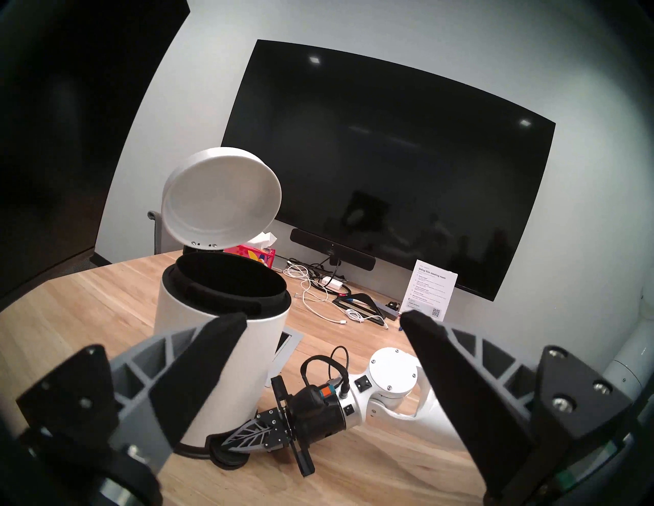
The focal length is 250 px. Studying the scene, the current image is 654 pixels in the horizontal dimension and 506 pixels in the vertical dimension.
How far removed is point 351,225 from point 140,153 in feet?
5.614

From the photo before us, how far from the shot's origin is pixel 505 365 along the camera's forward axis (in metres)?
0.067

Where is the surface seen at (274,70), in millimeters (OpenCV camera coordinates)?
(-273, -991, 1245)

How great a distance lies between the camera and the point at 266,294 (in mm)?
370

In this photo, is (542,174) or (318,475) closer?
(318,475)

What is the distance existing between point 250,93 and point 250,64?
0.184 m

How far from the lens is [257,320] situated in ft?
0.888

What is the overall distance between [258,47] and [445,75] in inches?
41.26

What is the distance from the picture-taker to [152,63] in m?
0.231

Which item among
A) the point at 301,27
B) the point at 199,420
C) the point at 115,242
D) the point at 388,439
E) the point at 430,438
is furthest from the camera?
the point at 115,242

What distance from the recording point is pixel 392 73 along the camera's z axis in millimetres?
1122

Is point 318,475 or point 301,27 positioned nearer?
point 318,475

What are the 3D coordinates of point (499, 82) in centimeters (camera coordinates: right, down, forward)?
(94.0, -91.4, 112.4)

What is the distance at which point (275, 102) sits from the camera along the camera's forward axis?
1.267 metres

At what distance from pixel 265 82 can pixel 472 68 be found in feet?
3.723

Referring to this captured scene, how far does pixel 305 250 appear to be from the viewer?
4.754 ft

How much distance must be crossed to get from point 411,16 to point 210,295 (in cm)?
178.7

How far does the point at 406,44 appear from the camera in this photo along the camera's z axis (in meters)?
1.207

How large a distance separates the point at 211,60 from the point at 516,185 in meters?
1.993

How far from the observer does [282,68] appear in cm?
123.5

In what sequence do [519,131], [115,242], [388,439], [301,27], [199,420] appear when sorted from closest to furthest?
[199,420] → [388,439] → [519,131] → [301,27] → [115,242]

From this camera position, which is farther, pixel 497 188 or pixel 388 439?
pixel 497 188

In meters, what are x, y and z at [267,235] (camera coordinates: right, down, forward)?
(-0.242, -0.069, 1.035)
